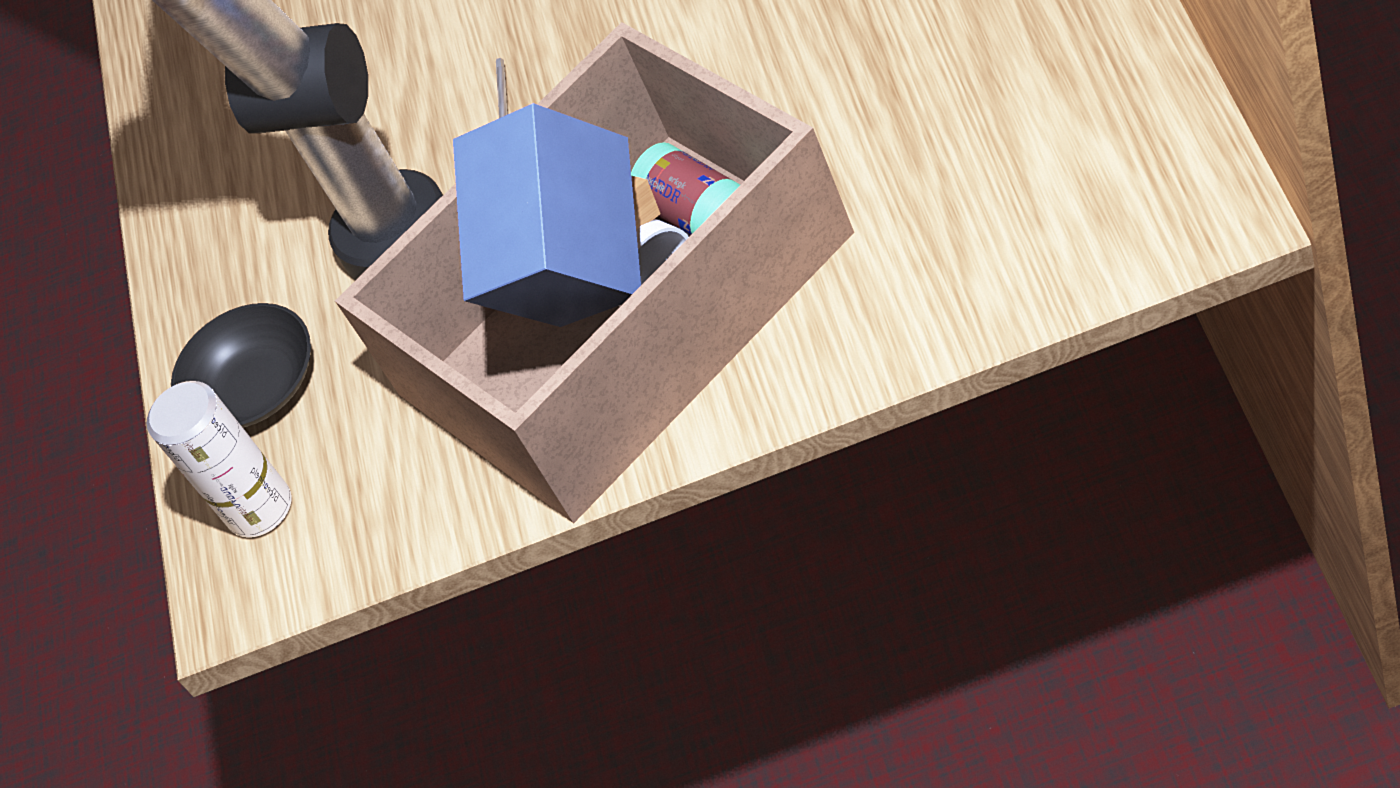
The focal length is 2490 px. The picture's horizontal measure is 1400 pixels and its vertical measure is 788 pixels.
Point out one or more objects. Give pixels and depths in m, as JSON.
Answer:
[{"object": "box", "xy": [546, 216], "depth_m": 1.671}, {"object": "can", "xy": [219, 458], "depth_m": 1.749}]

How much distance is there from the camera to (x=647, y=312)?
1697mm

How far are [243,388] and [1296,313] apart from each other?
80.2 centimetres

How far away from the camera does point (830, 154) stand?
6.148 ft

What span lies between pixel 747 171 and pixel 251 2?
0.394 m

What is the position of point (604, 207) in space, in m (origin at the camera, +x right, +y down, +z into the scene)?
(-0.066, -0.129, 1.723)

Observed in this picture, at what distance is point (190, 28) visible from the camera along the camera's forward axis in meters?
1.672

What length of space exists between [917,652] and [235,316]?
79.9 cm

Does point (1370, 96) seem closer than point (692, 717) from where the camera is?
No

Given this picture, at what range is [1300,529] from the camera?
92.50 inches

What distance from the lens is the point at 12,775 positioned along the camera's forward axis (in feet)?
8.630

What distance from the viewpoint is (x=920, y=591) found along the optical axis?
2.433 m

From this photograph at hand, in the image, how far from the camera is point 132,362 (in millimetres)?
2921

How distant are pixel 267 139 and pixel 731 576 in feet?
2.328

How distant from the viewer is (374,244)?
1911 mm

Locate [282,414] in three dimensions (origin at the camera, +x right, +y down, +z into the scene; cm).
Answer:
(-31.6, 1.6, 188.7)

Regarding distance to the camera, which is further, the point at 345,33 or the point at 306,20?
the point at 306,20
